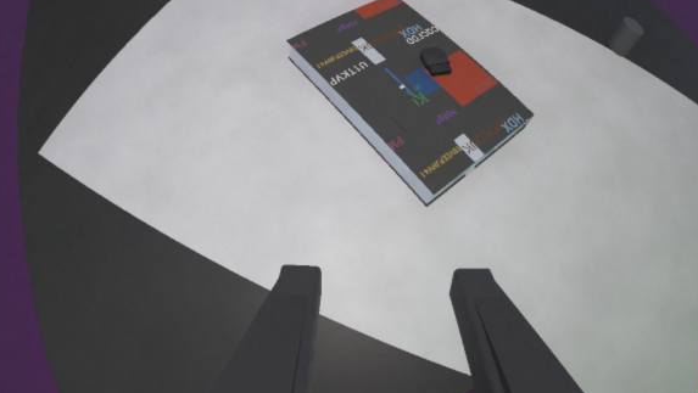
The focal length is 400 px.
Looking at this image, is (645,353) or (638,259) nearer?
(645,353)

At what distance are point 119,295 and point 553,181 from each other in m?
0.38

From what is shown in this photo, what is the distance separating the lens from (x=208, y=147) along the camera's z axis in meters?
0.33

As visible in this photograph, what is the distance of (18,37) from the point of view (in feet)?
4.55

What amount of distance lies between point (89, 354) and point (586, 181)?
46.1 cm

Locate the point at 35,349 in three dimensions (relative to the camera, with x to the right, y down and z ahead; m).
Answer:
(-0.929, 0.457, 0.869)

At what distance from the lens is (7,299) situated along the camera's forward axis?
91.6 cm

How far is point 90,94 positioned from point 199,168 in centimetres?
16.9

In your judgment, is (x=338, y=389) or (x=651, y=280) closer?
(x=338, y=389)

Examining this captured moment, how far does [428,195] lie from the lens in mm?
306

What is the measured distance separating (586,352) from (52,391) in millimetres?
1258

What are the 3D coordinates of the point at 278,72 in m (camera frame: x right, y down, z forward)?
(-0.068, -0.119, 0.367)

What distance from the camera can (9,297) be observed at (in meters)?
0.92

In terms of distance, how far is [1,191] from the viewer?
41.80 inches

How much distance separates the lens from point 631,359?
10.49 inches

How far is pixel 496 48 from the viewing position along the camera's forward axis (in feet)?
1.32
